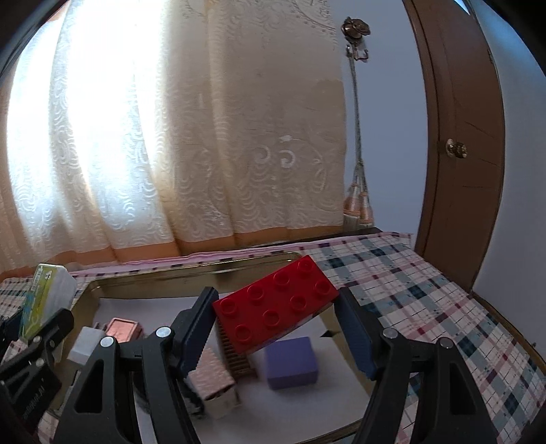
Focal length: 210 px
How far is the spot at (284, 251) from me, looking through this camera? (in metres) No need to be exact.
around 0.34 meters
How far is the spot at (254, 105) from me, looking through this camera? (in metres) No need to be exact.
around 0.26 meters
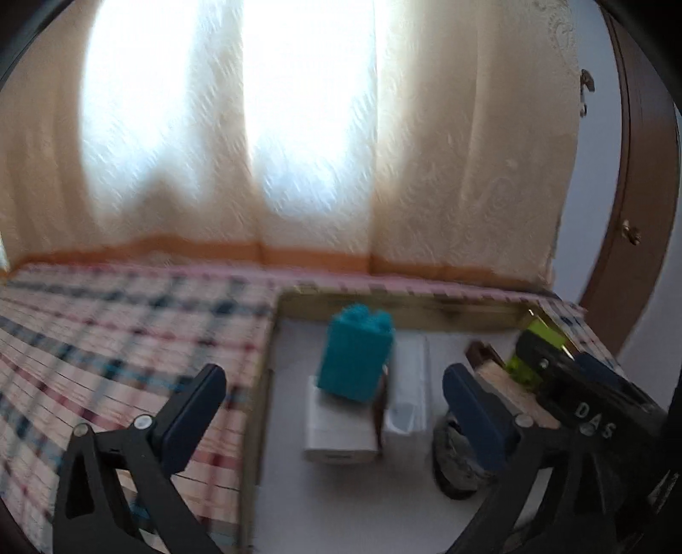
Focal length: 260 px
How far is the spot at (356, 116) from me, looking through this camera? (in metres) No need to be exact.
around 0.23 meters
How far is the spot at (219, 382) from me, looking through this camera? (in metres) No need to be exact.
around 0.09 meters
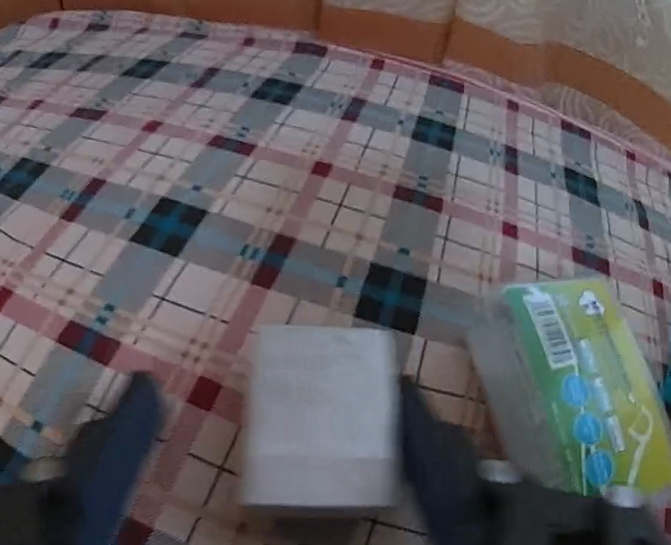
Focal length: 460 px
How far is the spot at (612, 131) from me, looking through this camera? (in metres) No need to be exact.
around 0.27 meters
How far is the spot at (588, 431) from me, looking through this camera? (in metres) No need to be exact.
around 0.10 meters
